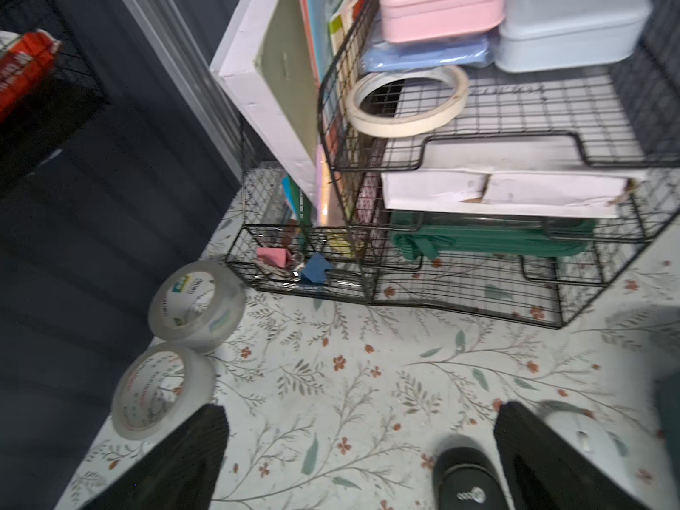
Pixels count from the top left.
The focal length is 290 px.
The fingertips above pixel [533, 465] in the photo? Yes.
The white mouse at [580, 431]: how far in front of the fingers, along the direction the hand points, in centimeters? 10.0 cm more.
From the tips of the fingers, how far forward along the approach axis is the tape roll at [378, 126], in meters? Approx. 0.157 m.
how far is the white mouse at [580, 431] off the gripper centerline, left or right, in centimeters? Should be 20.4 cm to the right.
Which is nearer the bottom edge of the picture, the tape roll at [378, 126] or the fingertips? The fingertips are closer to the bottom edge than the tape roll at [378, 126].
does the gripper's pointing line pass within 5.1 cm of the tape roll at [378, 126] No.
